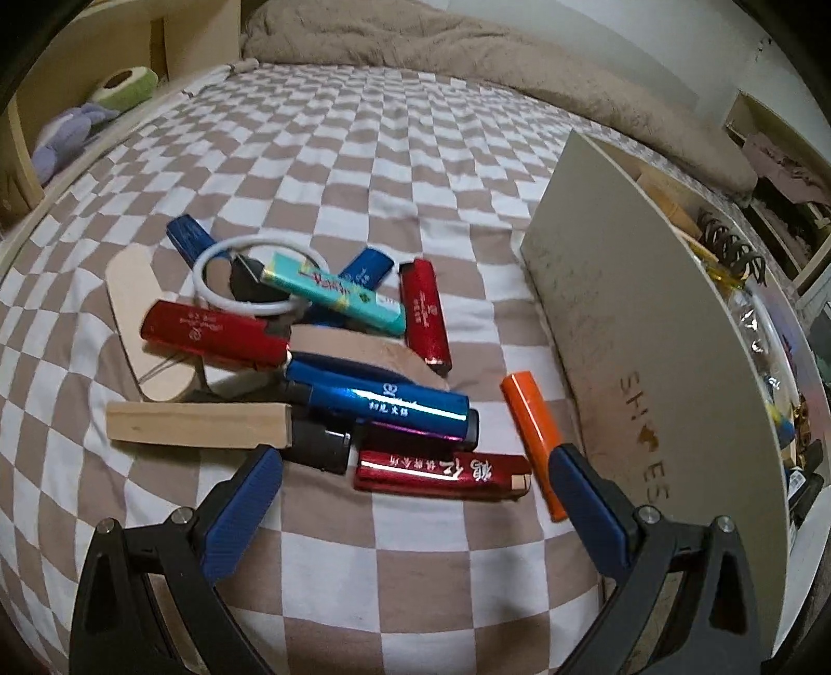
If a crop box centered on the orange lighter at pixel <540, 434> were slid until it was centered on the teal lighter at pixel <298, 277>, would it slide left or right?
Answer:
left
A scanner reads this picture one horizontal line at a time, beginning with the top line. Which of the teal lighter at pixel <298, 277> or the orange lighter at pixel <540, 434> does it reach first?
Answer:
the teal lighter
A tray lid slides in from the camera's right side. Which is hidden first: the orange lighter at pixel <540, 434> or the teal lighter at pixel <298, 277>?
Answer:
the orange lighter
